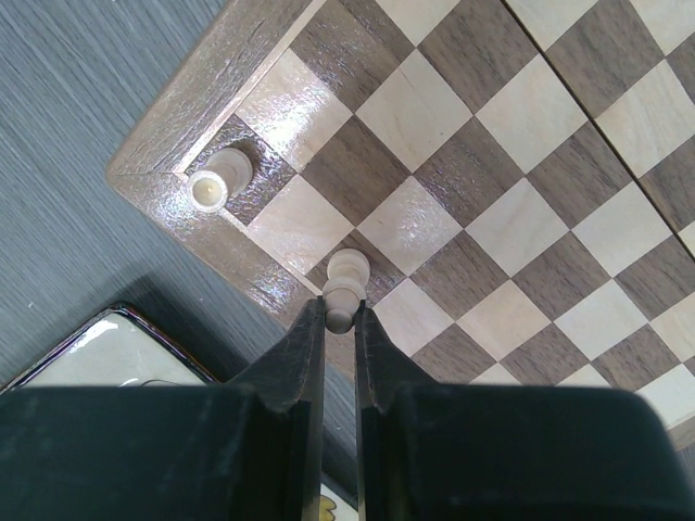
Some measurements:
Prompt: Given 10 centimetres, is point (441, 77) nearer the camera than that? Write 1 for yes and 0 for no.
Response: 0

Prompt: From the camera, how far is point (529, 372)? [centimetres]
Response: It's roughly 19.5 centimetres from the lens.

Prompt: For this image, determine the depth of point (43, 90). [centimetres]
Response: That's 16.9 centimetres.

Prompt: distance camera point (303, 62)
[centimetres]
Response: Its depth is about 14.3 centimetres.

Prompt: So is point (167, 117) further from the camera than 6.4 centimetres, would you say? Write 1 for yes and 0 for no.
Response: 1

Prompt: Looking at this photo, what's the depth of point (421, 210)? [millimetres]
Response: It's 164 millimetres away.

